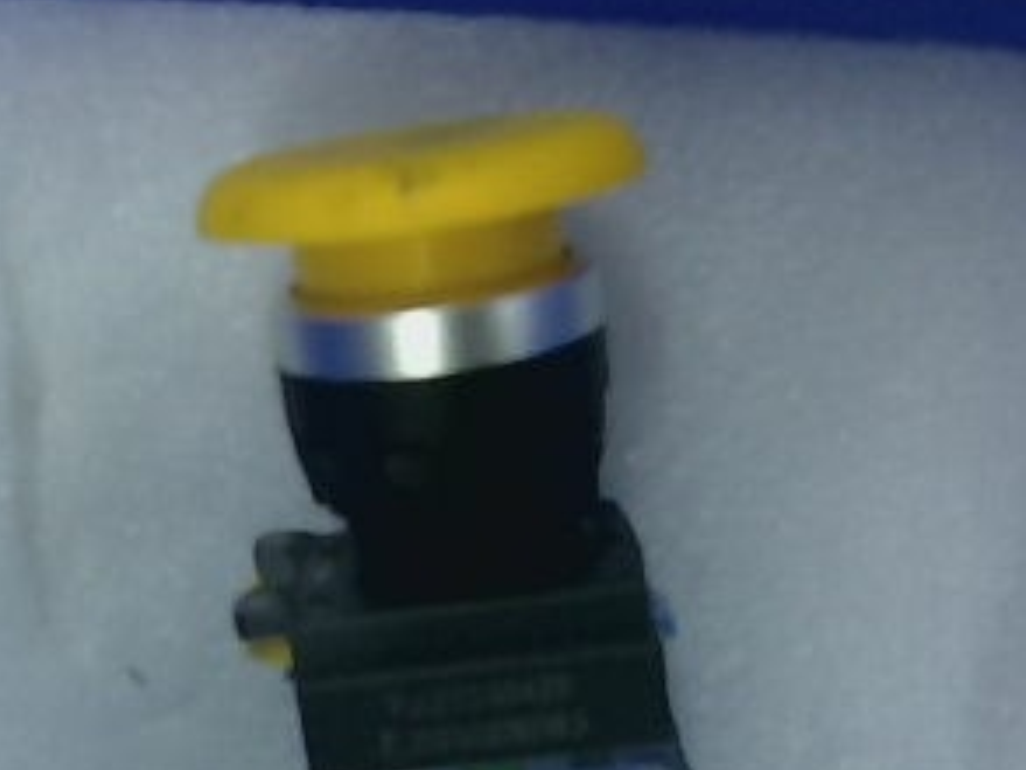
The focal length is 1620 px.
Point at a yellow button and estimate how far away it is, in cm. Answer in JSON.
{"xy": [439, 215], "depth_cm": 13.6}
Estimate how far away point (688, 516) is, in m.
0.17
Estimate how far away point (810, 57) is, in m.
0.16
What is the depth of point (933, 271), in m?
0.17
